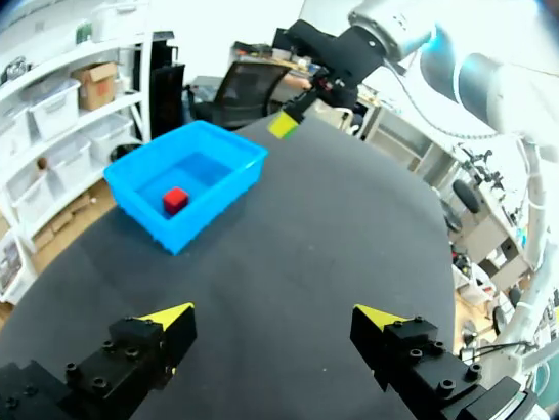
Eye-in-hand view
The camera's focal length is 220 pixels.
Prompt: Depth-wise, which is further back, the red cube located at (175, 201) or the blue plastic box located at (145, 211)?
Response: the red cube

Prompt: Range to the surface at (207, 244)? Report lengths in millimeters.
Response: 290 millimeters

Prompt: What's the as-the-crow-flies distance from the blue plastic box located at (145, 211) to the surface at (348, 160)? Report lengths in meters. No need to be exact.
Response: 0.55 meters

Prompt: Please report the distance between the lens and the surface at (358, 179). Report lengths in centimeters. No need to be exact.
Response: 54 centimeters

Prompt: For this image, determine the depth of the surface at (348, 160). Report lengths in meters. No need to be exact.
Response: 0.61 meters

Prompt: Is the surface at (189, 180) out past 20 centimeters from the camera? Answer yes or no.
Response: yes

